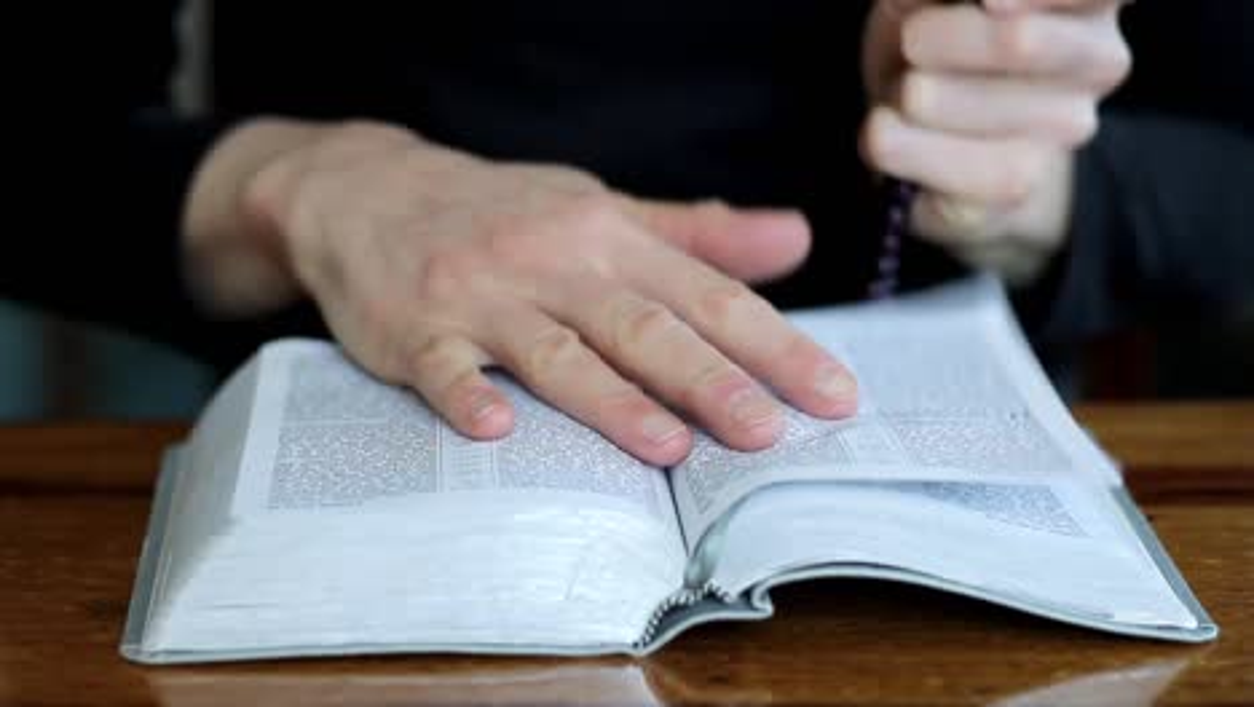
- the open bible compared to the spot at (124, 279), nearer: open bible
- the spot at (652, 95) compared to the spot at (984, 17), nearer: spot at (984, 17)
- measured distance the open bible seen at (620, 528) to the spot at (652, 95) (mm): 391
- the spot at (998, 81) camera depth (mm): 924
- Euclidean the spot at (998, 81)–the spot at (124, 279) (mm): 360
